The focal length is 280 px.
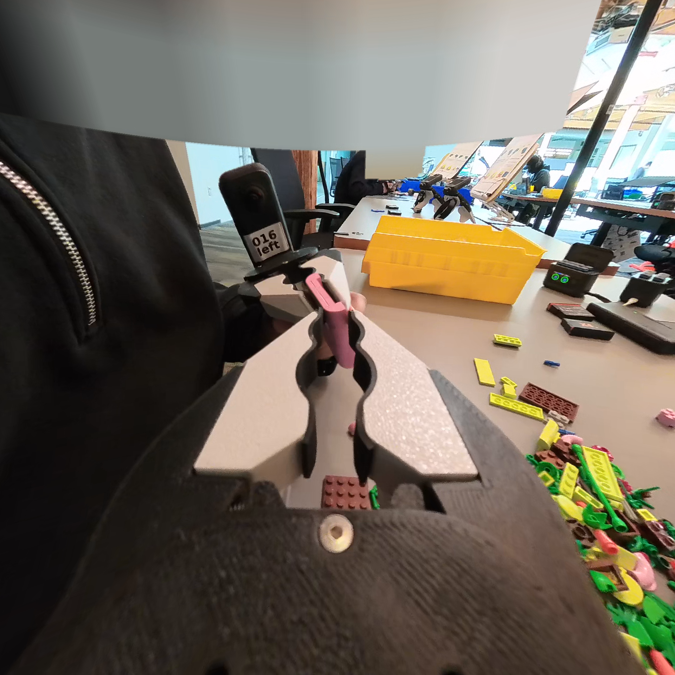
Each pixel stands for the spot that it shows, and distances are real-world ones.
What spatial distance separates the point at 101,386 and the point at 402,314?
1.241 feet

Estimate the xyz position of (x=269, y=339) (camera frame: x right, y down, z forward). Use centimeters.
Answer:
(-7.8, 0.2, 32.1)

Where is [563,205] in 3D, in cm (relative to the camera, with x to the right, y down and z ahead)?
(108.6, -63.4, 136.0)

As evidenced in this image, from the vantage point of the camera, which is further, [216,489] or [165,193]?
[165,193]

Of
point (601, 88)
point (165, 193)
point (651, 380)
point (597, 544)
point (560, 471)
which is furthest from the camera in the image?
point (601, 88)

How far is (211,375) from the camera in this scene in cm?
28.5

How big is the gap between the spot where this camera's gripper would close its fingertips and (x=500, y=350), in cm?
32.0

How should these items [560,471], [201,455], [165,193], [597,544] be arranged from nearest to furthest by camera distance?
[201,455] < [597,544] < [560,471] < [165,193]

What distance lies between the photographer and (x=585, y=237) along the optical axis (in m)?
4.617

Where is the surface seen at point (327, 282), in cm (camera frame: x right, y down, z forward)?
(-0.6, -3.3, 17.2)

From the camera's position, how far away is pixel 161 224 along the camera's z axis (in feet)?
0.772

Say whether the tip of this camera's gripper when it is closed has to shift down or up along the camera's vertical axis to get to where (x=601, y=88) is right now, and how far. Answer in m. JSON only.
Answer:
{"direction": "up", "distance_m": 0.834}

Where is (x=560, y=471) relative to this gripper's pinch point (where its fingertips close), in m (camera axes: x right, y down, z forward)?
(0.170, 0.117, 0.063)

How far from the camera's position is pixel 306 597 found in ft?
0.140

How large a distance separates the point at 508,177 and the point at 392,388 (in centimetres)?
135.7

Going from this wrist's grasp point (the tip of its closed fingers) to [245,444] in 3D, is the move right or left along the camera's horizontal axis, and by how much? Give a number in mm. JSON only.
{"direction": "left", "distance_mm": 23}

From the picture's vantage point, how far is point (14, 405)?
0.146 meters

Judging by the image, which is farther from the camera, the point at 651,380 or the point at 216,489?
the point at 651,380

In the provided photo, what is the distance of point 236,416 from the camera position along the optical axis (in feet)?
0.251

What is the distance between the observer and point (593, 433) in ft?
0.874

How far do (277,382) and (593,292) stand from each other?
30.55 inches

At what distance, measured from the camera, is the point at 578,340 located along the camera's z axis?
41.9cm

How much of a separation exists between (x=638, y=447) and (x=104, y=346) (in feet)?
1.463

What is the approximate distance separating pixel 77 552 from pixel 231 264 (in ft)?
9.553

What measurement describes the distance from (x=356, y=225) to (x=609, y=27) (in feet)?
20.937

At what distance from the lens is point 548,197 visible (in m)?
3.596

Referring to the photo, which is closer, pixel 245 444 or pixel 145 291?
pixel 245 444
